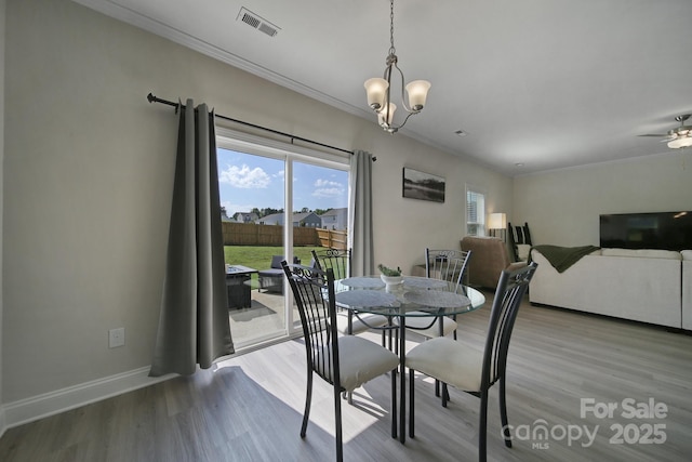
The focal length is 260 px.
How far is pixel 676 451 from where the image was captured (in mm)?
1373

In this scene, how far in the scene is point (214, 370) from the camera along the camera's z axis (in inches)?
82.7

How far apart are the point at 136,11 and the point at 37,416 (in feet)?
8.77

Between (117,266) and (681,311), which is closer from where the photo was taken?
(117,266)

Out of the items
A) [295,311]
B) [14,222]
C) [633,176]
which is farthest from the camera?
[633,176]

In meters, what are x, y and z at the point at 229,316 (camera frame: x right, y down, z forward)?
(-1.05, 0.77, 2.33)

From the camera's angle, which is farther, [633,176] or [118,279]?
[633,176]

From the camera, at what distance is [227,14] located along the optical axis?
71.6 inches

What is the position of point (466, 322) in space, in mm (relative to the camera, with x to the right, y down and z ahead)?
(1532, 1168, 3277)

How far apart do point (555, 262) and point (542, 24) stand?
10.2ft

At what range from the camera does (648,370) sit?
7.07 feet

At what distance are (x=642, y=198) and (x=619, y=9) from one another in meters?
5.44

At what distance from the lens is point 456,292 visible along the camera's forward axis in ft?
5.87

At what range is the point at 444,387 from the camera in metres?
1.68

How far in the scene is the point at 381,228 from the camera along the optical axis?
362 cm

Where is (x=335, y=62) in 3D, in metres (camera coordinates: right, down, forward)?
(-0.09, -1.51, 2.31)

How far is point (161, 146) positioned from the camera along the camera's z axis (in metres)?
1.97

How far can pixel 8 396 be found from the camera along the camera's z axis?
1.49m

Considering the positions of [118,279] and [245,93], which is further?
[245,93]

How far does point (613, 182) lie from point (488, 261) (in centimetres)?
357

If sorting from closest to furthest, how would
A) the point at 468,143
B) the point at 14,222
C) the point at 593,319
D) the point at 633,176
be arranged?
the point at 14,222, the point at 593,319, the point at 468,143, the point at 633,176

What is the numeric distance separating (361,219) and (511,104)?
88.4 inches

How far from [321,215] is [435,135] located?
2445mm
